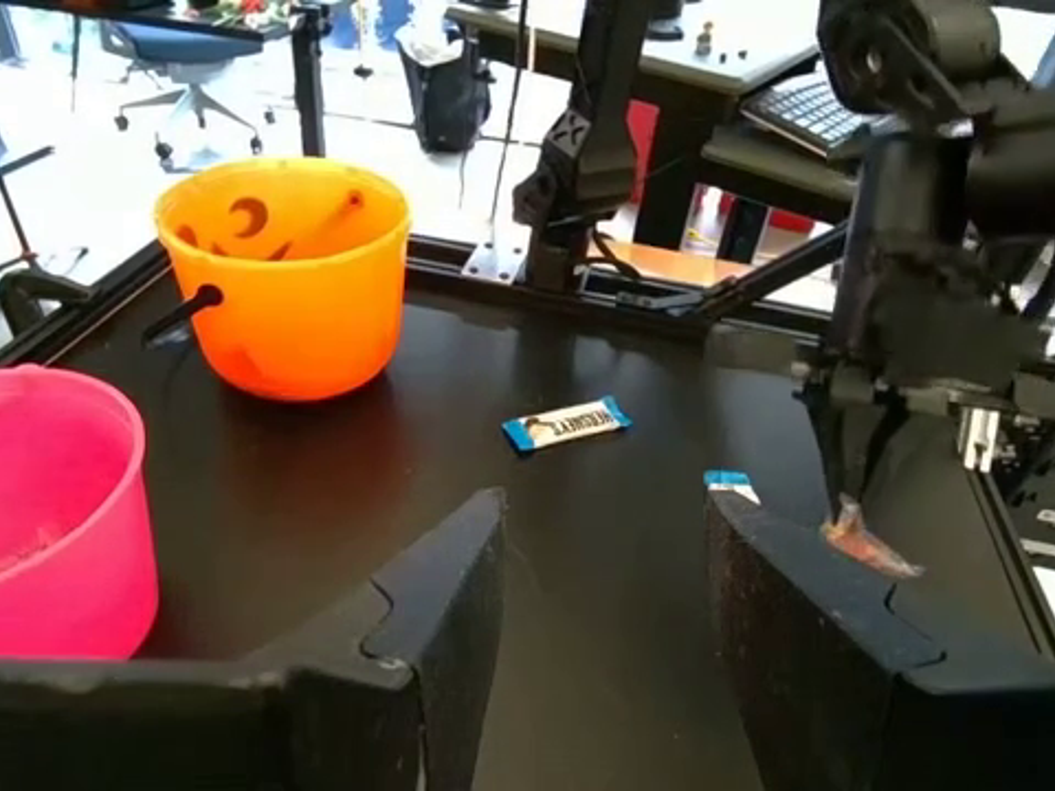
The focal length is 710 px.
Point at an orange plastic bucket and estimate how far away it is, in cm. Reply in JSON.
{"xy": [282, 229], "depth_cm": 58.2}
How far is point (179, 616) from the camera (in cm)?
39.2
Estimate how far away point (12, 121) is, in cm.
302.0
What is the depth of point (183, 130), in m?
3.157
